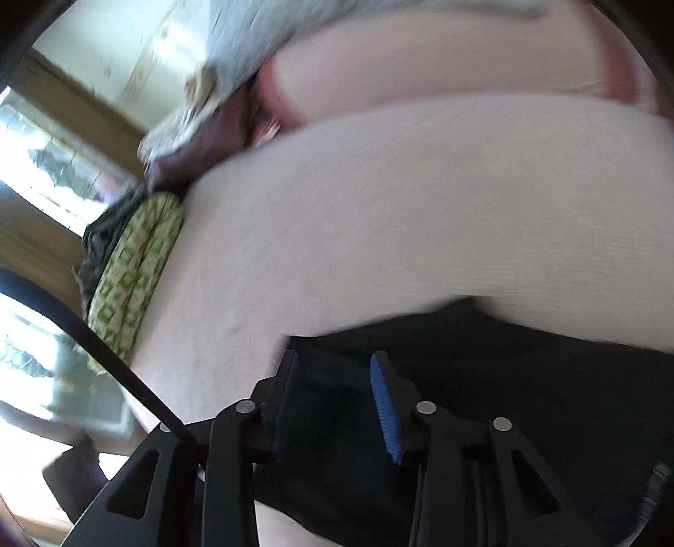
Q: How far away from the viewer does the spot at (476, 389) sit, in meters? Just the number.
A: 0.150
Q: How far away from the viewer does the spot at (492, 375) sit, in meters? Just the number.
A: 0.148
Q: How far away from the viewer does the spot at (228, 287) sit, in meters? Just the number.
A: 0.373
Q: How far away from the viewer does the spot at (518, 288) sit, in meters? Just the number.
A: 0.180
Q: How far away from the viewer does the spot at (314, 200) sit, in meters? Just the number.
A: 0.355
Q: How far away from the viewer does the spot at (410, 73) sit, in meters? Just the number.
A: 0.329
